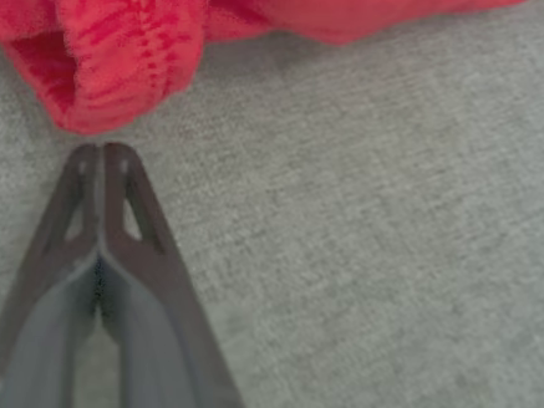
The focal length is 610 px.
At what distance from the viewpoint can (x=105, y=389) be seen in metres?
0.09

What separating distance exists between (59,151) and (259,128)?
38mm

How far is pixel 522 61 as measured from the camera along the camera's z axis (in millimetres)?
158

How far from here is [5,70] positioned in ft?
0.30

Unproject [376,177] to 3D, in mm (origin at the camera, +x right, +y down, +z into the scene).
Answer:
(19, -6, 126)

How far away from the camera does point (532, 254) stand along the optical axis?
0.14 metres

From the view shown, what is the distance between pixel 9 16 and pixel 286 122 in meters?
0.06

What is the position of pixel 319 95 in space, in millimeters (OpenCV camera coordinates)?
(9, -21, 125)

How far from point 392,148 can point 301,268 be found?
3.4cm

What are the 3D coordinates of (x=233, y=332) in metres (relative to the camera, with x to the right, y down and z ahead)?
(-0.006, 0.020, 0.102)

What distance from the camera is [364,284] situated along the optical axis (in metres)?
0.12

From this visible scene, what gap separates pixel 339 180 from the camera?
12.1cm

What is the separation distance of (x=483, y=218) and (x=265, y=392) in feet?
0.20

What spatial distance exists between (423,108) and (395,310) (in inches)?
1.69

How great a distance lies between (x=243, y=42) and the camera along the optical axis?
119 millimetres

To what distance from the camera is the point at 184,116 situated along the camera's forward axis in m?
0.11

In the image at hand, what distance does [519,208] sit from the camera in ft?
0.47
